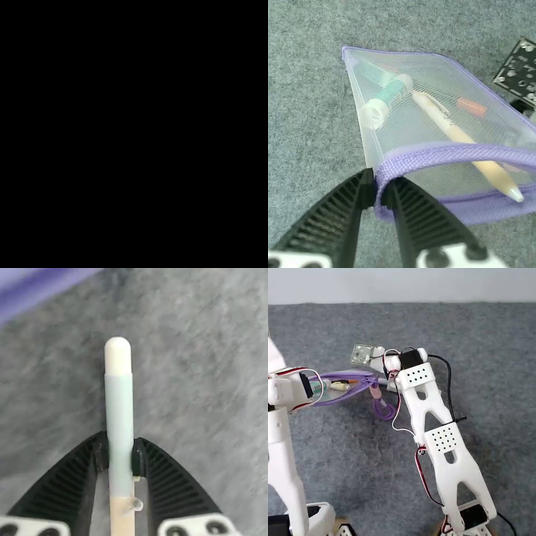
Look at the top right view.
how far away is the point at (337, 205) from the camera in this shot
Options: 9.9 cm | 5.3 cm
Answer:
9.9 cm
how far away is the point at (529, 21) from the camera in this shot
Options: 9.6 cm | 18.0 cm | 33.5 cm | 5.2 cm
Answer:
33.5 cm
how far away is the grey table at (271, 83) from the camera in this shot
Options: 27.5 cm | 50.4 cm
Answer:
27.5 cm
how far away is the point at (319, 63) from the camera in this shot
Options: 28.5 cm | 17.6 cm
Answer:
28.5 cm
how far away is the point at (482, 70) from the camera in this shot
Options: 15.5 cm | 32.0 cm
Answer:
32.0 cm
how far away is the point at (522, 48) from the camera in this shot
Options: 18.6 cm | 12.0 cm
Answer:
18.6 cm
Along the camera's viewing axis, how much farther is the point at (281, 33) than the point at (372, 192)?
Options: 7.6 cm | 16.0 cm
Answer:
16.0 cm
